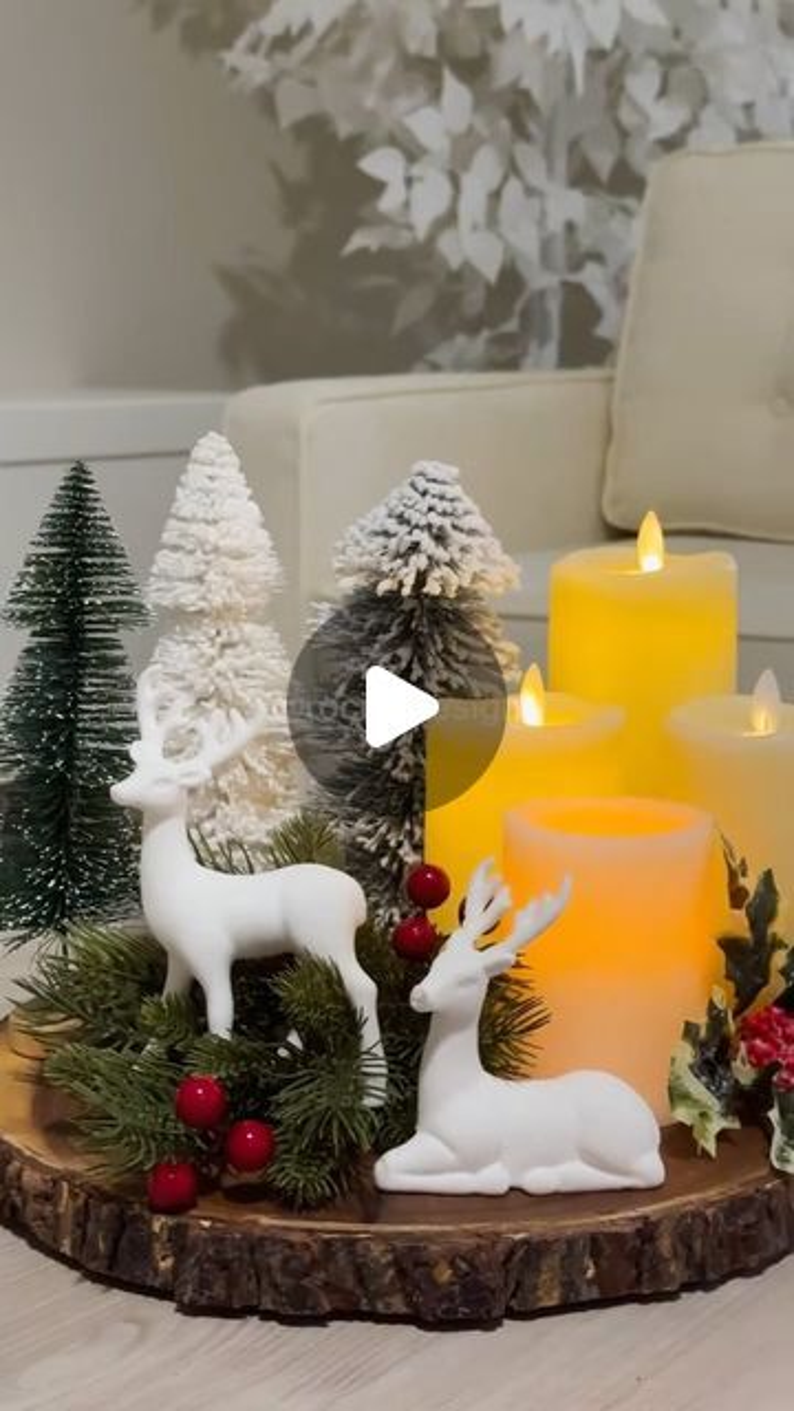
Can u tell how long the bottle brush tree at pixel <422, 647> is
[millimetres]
182 millimetres

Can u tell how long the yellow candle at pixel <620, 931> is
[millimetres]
115 millimetres

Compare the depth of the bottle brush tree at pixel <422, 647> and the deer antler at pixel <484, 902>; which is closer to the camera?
the deer antler

